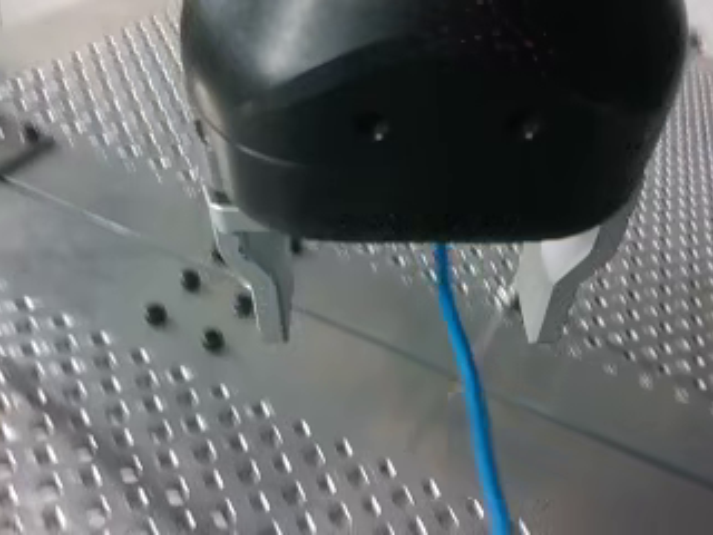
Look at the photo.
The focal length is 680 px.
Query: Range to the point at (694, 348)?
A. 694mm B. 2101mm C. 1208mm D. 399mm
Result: D
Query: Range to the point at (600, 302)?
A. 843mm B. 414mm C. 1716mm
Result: B
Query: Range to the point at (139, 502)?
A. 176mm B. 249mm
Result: B
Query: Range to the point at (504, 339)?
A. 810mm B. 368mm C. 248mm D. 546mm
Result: B
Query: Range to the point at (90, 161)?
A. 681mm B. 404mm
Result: B
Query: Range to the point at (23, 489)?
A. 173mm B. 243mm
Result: B
